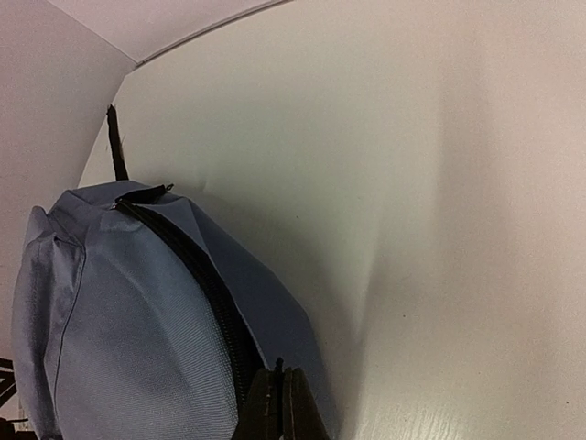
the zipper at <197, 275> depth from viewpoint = 15 centimeters
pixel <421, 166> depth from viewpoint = 20 centimeters
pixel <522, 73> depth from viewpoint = 18 centimeters
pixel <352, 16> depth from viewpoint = 29 centimeters
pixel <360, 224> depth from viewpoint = 22 centimeters
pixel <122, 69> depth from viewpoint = 62 centimeters
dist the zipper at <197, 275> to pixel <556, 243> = 21 centimeters
